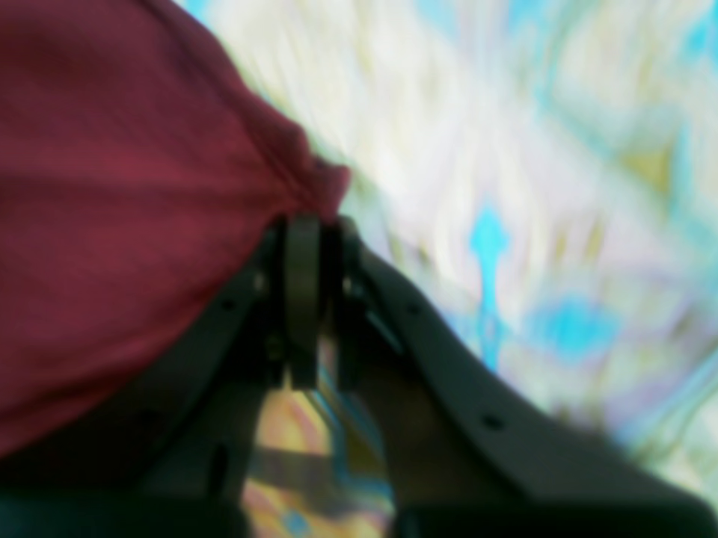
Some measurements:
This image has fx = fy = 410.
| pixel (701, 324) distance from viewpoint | 4.1 inches. |
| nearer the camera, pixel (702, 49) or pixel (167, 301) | Pixel (702, 49). |
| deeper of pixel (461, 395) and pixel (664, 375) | Pixel (664, 375). |
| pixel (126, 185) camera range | 5.0 inches. |
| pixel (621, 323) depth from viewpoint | 4.3 inches. |
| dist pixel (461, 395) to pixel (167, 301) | 4.0 inches. |
